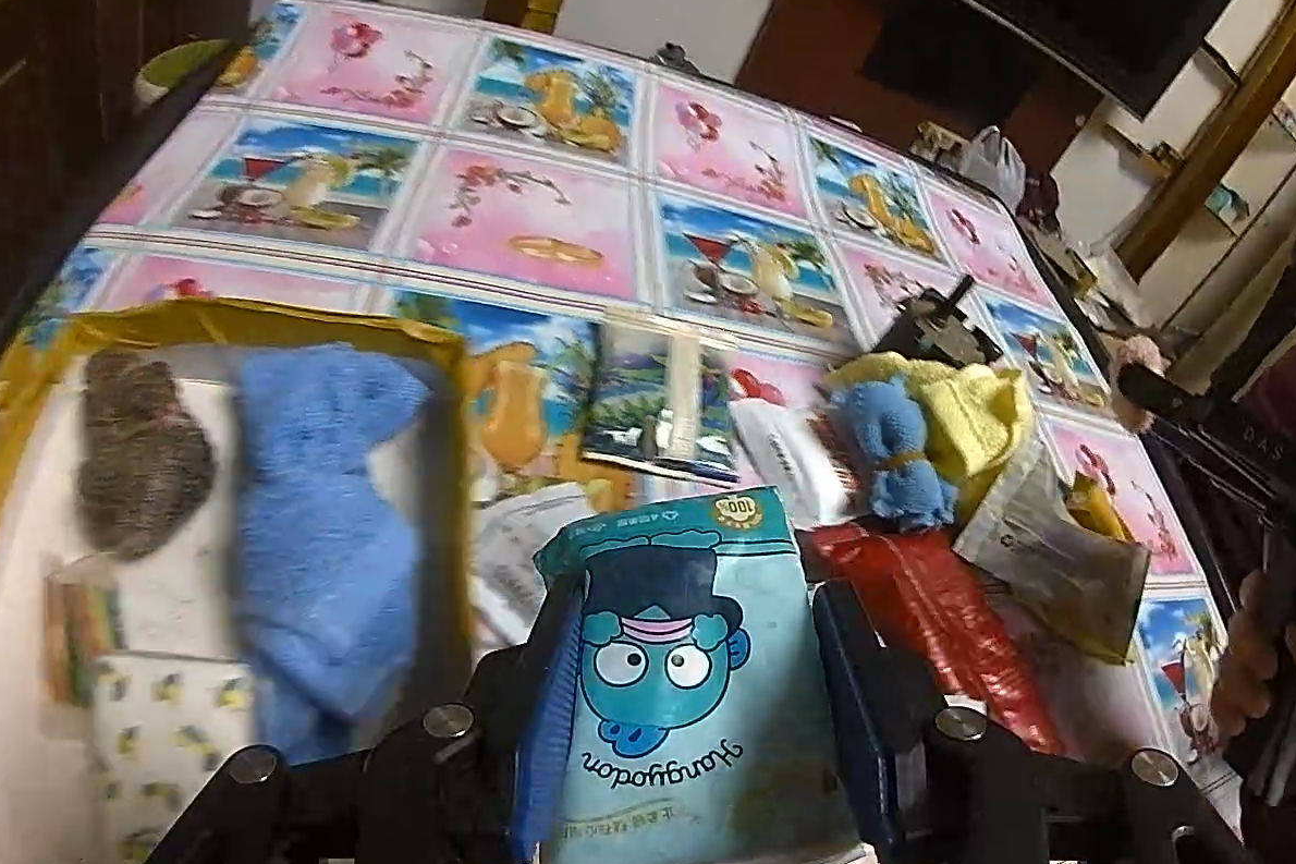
Question: If a caption for this image read 'the blue cloth roll is on the right, the teal tissue pack is on the left', would the caption contain an error?
Answer: no

Question: In Hebrew reading order, which of the teal tissue pack or the blue cloth roll would be read first?
Answer: the blue cloth roll

Question: Starting at the camera, which would the arm touch after the longer straight move, the teal tissue pack or the blue cloth roll?
Answer: the blue cloth roll

Question: Is the black motor's pixel x-coordinate less than half the image width?
Answer: no

